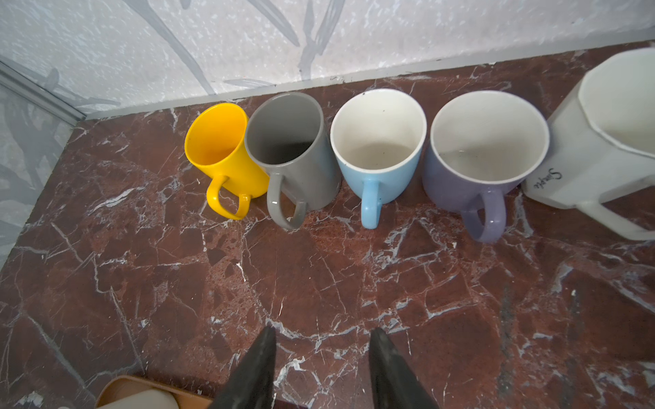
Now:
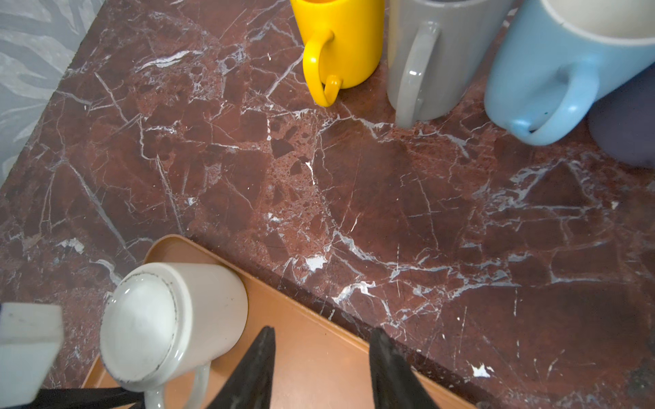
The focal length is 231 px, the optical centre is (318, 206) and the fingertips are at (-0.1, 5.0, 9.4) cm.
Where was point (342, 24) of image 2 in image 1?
[231, 170]
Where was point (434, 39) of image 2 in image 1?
[280, 181]
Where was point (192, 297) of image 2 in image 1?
out of view
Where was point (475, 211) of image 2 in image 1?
[366, 273]
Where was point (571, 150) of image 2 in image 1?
[418, 210]
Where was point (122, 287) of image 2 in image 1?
out of view
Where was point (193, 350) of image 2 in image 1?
out of view
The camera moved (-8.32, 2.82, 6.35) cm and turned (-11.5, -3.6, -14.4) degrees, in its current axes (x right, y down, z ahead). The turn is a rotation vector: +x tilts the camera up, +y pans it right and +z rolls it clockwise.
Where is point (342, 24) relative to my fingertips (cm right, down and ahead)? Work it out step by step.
In image 1: (231, 170)
Lens distortion: small
With the camera's turn undone = (231, 170) rotated by (11.5, 3.6, 14.4) degrees = (260, 102)
Shift in x = 260 - 342 = -82 px
Pixels from centre = 260 - 318 = -58 px
Depth = (focal length * move right - pixels from centre * move ahead) / shift = (231 * (-8.32) - (-58) * 6.35) / (-82) = (-1921.92 - (-368.3)) / (-82) = -1553.62 / (-82) = 18.9 cm
Right of the camera ~ 1.9 cm
Down from the camera ~ -14.0 cm
Offset = (right, down, depth) - fingertips = (1.9, -14.0, 18.9) - (-0.1, 5.0, 9.4) = (2.0, -19.0, 9.5) cm
Between the fingers? no
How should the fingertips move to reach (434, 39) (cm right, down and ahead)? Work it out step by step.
In image 1: (280, 181)
Lens distortion: small
With the camera's turn undone = (280, 181) rotated by (11.5, 3.6, 14.4) degrees = (307, 126)
Shift in x = 307 - 434 = -127 px
Pixels from centre = 307 - 318 = -11 px
Depth = (focal length * move right - pixels from centre * move ahead) / shift = (231 * (-8.32) - (-11) * 6.35) / (-127) = (-1921.92 - (-69.85)) / (-127) = -1852.07 / (-127) = 14.6 cm
Right of the camera ~ 7.3 cm
Down from the camera ~ -9.9 cm
Offset = (right, down, depth) - fingertips = (7.3, -9.9, 14.6) - (-0.1, 5.0, 9.4) = (7.4, -14.9, 5.2) cm
Between the fingers? no
